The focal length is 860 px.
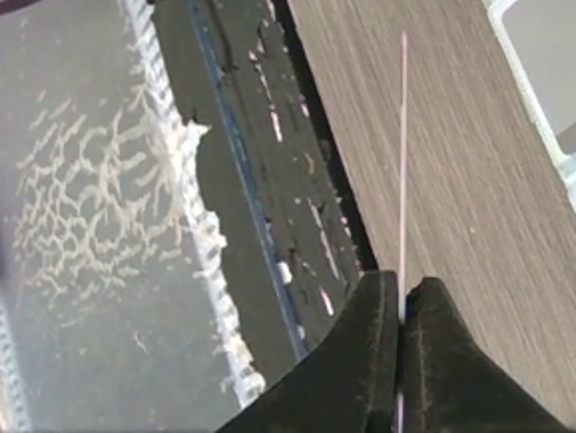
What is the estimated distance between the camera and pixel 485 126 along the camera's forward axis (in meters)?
0.303

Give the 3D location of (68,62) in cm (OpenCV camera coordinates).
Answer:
(-14.7, -10.6, 61.7)

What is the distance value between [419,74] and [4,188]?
502 millimetres

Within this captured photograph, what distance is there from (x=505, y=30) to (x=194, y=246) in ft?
0.810

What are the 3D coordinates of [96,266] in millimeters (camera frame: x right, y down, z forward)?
(-124, 32, 599)

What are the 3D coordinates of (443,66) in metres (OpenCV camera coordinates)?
(0.059, -0.056, 0.319)

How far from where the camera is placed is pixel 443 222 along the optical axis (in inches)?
12.83

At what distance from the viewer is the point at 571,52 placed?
0.261 meters

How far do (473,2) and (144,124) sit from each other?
10.54 inches

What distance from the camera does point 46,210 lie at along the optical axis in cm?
67.3

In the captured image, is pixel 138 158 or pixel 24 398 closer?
pixel 138 158

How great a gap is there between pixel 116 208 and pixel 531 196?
1.106 feet

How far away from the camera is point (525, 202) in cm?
29.0

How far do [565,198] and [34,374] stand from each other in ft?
1.797

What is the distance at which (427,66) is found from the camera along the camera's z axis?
326 mm

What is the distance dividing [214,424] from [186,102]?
0.573 ft

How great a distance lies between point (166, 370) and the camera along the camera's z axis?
527 millimetres

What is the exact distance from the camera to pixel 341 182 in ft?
1.252

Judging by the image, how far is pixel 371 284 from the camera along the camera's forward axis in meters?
0.139
